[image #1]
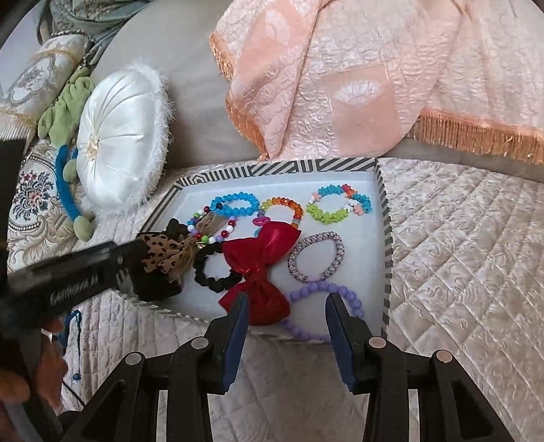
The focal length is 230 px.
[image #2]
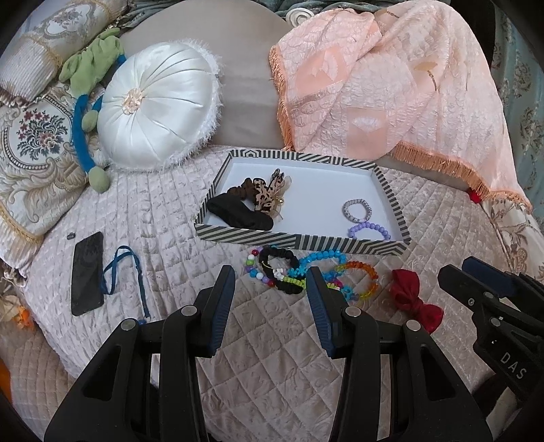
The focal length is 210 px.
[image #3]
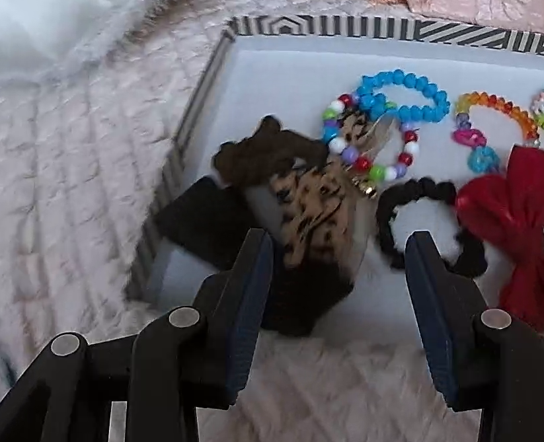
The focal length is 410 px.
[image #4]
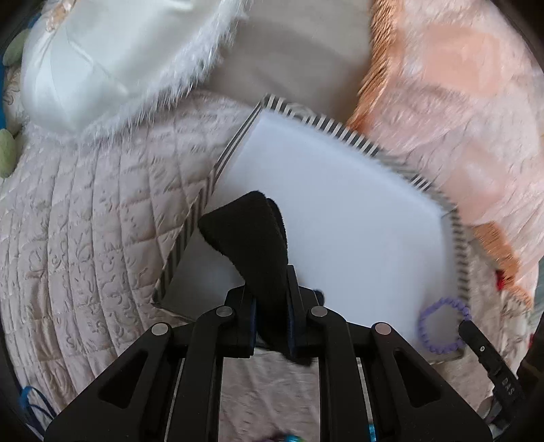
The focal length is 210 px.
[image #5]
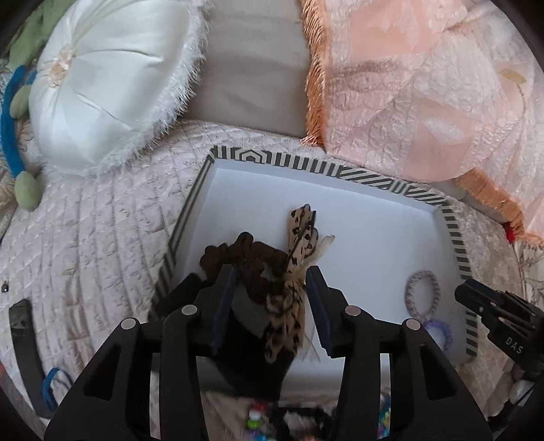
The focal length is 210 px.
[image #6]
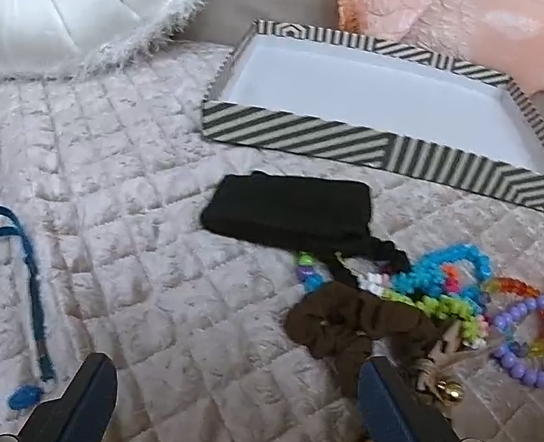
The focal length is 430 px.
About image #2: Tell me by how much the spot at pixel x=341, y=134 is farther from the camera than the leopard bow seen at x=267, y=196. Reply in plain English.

With the leopard bow seen at x=267, y=196 set to zero depth, the spot at pixel x=341, y=134 sits at 5.4 inches.

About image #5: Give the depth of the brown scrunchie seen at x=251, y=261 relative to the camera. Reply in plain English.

From where the picture was taken, the brown scrunchie seen at x=251, y=261 is about 6.3 inches away.

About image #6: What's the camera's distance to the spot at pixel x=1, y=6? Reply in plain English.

The depth of the spot at pixel x=1, y=6 is 14.4 inches.

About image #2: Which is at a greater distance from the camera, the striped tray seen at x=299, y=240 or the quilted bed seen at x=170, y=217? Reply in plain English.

Between the striped tray seen at x=299, y=240 and the quilted bed seen at x=170, y=217, the greater distance from the camera belongs to the quilted bed.

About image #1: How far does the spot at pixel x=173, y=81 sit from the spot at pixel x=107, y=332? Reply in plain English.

In the real scene, the spot at pixel x=107, y=332 and the spot at pixel x=173, y=81 are separated by 19.6 inches, point to point.

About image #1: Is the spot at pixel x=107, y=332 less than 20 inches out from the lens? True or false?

true

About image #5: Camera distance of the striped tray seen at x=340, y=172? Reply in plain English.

The camera depth at the striped tray seen at x=340, y=172 is 8.9 inches.

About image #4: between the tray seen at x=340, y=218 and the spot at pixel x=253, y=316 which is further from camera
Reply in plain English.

Of the tray seen at x=340, y=218 and the spot at pixel x=253, y=316, the more distant from the viewpoint is the tray seen at x=340, y=218.

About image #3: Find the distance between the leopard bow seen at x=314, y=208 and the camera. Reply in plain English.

The leopard bow seen at x=314, y=208 sits 7.4 inches from the camera.

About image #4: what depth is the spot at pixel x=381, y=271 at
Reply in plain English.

The range from the camera to the spot at pixel x=381, y=271 is 7.2 inches.

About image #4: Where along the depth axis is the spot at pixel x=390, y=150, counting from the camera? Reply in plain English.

The depth of the spot at pixel x=390, y=150 is 8.6 inches.

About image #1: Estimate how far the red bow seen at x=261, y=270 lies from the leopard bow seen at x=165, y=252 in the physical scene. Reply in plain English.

Measured point to point, the leopard bow seen at x=165, y=252 and the red bow seen at x=261, y=270 are 4.6 inches apart.

